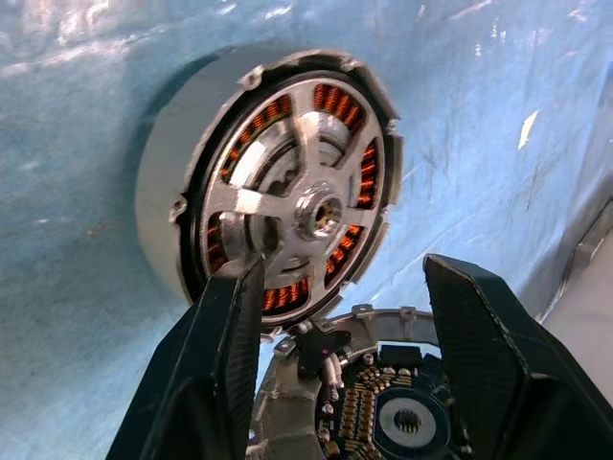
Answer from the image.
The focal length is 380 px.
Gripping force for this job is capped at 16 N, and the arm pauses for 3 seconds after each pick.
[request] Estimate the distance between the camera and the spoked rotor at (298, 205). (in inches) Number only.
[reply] 4.4
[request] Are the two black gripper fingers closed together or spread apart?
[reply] Spread apart
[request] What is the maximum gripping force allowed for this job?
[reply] The gripping force is capped at 16 N.
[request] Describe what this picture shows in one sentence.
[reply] Two black gripper fingers are near a round silver motor part with copper windings on a shiny blue surface, with a grey housing holding a circuit board below it.
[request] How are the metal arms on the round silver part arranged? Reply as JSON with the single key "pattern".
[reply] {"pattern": "spokes radiating from a central hub"}
